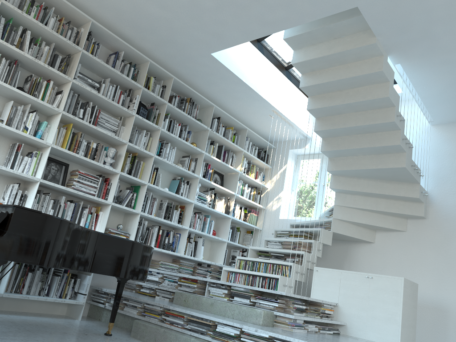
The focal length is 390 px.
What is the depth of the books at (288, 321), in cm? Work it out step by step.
Opposite edges: (274, 319), (303, 322)
Real span ~ 26.3 cm
Span in pixels = sqrt((303 - 274)**2 + (322 - 319)**2) = 29 px
Distance = focal length * real span / span in pixels = 390 * 26.3 / 29 = 353.7 cm
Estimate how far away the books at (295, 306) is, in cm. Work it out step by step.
Opposite edges: (285, 305), (306, 306)
Real span ~ 20.2 cm
Span in pixels = sqrt((306 - 285)**2 + (306 - 305)**2) = 21 px
Distance = focal length * real span / span in pixels = 390 * 20.2 / 21 = 375.1 cm
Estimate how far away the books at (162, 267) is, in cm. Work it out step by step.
Opposite edges: (150, 264), (178, 269)
Real span ~ 37.5 cm
Span in pixels = sqrt((178 - 150)**2 + (269 - 264)**2) = 28 px
Distance = focal length * real span / span in pixels = 390 * 37.5 / 28 = 522.3 cm
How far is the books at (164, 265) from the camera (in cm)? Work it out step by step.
Opposite edges: (150, 263), (178, 267)
Real span ~ 38.0 cm
Span in pixels = sqrt((178 - 150)**2 + (267 - 263)**2) = 28 px
Distance = focal length * real span / span in pixels = 390 * 38.0 / 28 = 529.3 cm
